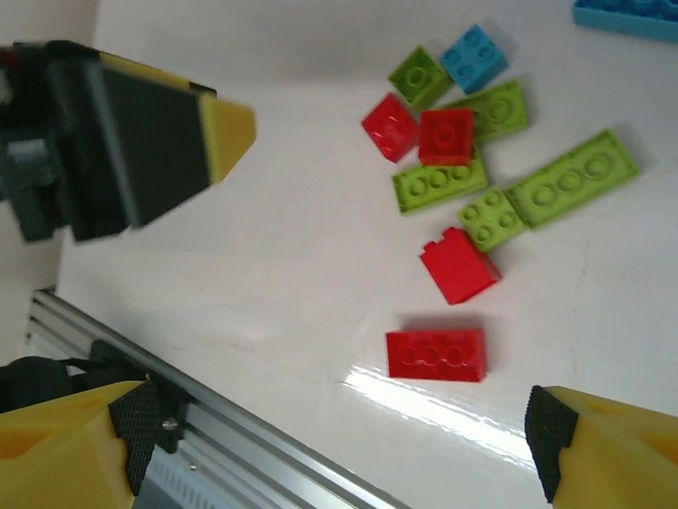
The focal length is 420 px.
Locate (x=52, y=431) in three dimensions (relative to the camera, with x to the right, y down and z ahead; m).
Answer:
(-0.048, 0.030, 0.069)

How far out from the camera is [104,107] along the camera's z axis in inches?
5.53

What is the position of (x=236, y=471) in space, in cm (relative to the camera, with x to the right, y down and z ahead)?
(-9.7, 21.0, 40.1)

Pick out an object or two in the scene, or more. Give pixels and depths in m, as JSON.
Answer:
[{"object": "red block", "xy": [461, 266], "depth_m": 0.258}, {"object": "long red brick", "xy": [438, 353], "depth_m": 0.275}, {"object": "aluminium rail", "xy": [245, 445], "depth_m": 0.397}]

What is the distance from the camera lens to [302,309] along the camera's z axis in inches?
14.35

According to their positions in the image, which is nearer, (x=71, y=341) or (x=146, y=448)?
(x=146, y=448)

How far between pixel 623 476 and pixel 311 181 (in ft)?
1.059

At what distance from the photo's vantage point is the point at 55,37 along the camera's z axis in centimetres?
61.9

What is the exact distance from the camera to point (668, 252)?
8.89 inches

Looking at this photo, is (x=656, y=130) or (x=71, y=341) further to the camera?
(x=71, y=341)

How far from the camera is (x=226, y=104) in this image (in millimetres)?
164

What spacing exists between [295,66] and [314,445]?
0.337 m

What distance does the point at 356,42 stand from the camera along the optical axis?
1.133 feet

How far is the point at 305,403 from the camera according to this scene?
358 mm

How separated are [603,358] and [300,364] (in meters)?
0.226

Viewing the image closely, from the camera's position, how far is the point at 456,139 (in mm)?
261

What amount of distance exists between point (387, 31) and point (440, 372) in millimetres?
263

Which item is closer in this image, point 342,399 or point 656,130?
point 656,130
